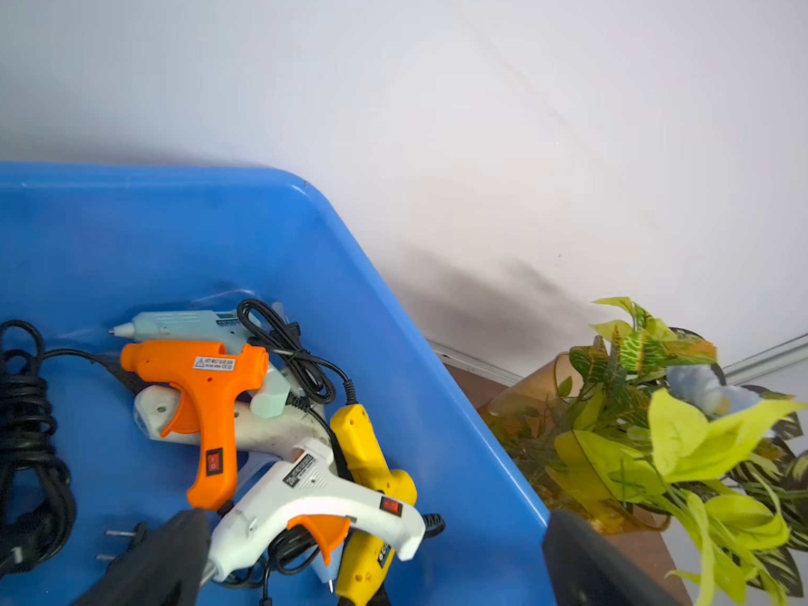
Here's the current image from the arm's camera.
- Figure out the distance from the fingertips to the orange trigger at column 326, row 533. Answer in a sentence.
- The gap from the gripper tips to the orange trigger at column 326, row 533 is around 14 cm.
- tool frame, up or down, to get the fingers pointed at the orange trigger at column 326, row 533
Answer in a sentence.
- In the end effector's frame, the vertical direction toward the orange trigger at column 326, row 533 is down.
